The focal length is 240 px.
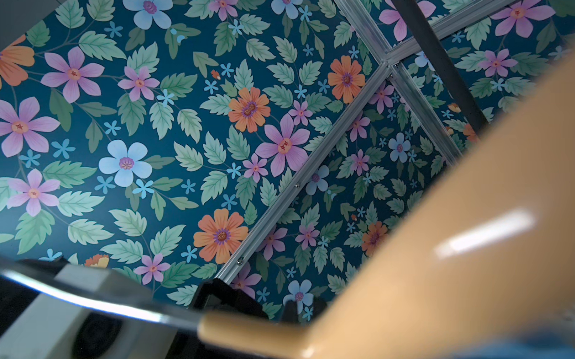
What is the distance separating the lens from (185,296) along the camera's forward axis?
1.781 feet

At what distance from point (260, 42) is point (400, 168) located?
51.8cm

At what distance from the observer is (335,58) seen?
2.076 feet

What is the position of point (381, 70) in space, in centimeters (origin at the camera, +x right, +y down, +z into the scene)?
(26.3, -28.6, 65.2)

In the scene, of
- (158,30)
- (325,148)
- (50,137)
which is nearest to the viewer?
(50,137)

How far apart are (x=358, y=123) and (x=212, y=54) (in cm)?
40.7

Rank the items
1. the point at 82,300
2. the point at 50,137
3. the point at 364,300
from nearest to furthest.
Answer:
the point at 364,300 → the point at 82,300 → the point at 50,137

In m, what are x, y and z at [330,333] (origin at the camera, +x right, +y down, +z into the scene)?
(0.012, 0.038, 0.063)

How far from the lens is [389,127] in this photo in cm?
70.2

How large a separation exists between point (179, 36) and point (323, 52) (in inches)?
13.38

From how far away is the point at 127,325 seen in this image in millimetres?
105

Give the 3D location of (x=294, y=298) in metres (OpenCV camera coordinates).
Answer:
(0.022, 0.291, 0.637)

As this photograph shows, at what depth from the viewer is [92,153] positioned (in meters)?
0.48

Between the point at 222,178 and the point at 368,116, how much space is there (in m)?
0.43

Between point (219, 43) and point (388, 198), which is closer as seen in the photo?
point (219, 43)

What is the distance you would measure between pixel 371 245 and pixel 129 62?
0.73 meters

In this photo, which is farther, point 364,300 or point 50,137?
point 50,137

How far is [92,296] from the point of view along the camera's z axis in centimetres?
9.0

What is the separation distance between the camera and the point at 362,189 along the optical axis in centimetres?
68.6

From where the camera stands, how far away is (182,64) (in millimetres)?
517

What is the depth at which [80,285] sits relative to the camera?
0.09m

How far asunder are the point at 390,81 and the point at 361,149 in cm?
20.9

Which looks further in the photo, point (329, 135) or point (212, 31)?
point (329, 135)
